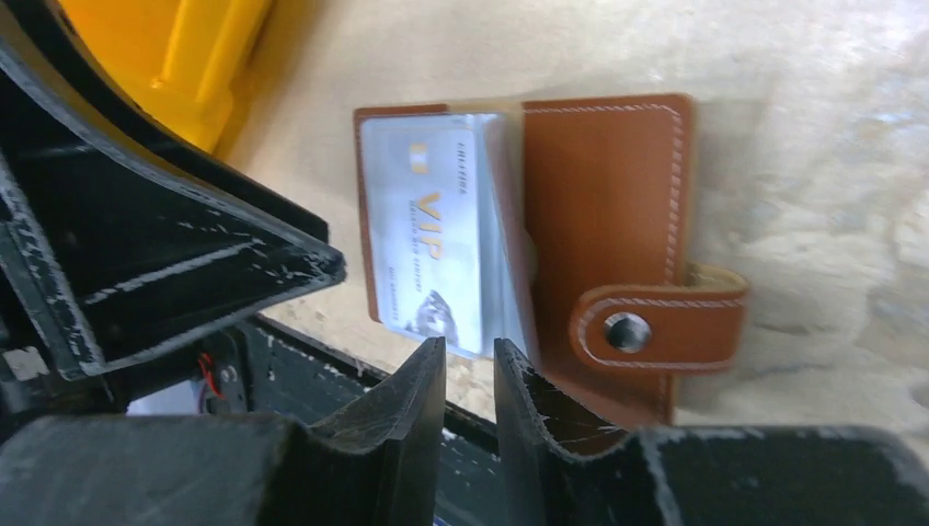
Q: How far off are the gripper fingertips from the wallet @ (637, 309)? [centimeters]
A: about 5.3 cm
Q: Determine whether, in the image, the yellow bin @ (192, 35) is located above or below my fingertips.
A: above
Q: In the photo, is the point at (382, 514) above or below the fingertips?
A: below
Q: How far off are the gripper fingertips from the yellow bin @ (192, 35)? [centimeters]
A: about 19.6 cm
